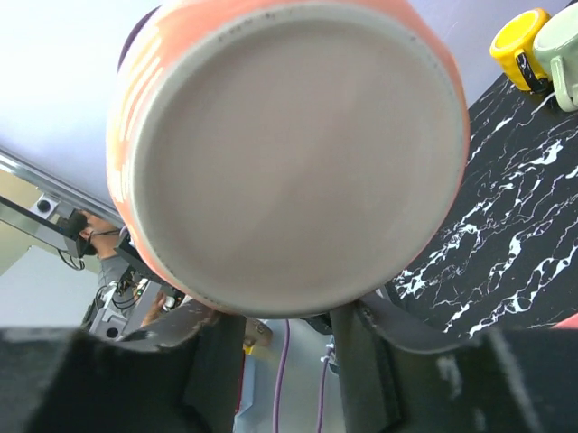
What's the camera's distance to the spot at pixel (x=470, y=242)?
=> 19.9 inches
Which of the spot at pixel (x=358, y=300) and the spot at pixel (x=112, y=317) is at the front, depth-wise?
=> the spot at pixel (x=358, y=300)
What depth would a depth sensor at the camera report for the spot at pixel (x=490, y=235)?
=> 18.9 inches
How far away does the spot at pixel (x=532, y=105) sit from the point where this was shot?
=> 21.3 inches
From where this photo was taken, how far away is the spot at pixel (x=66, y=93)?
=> 26.0 inches
